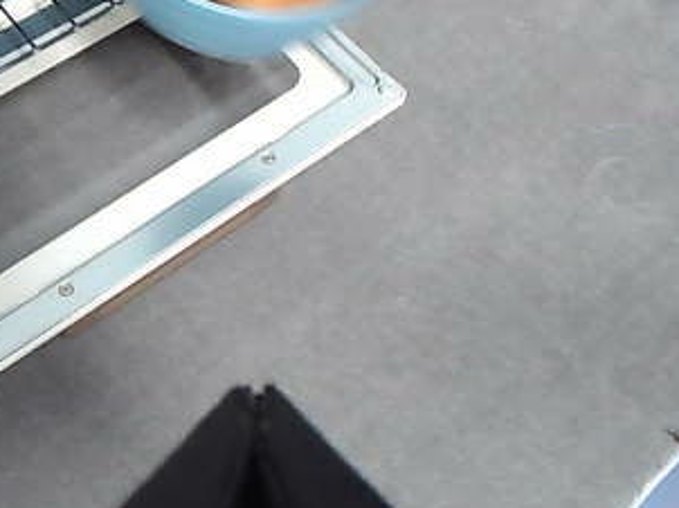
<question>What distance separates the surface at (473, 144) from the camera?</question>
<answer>Roughly 58.6 cm.</answer>
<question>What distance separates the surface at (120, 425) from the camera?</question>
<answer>Roughly 48.7 cm.</answer>
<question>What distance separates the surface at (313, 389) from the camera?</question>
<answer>Roughly 50.9 cm.</answer>
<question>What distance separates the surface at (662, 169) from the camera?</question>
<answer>Roughly 59.5 cm.</answer>
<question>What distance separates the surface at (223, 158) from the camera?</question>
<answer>Roughly 50.8 cm.</answer>
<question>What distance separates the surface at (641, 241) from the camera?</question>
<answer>Roughly 57.2 cm.</answer>
